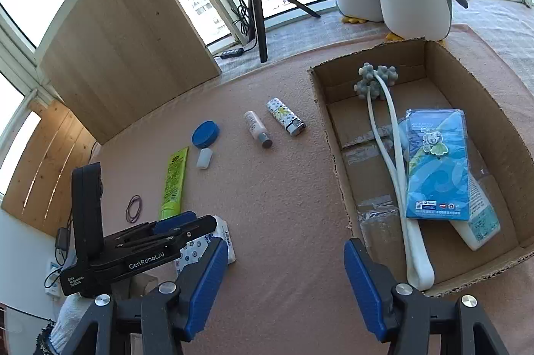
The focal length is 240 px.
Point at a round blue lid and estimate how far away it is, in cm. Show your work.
Location: (206, 134)
Edges: (194, 145), (216, 124)
Size in pixels = sqrt((216 - 194)^2 + (145 - 124)^2) = 30 px
Real size: about 4.9 cm
Distance = focal length * real size / size in pixels = 240 * 4.9 / 30 = 39.2 cm
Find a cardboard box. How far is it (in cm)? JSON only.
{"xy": [433, 79], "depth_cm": 24.6}
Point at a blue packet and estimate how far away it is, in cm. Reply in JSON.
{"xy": [437, 191], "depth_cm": 16.4}
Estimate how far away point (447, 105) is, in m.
0.23
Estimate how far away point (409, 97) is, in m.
0.26
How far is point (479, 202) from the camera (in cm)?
14.6
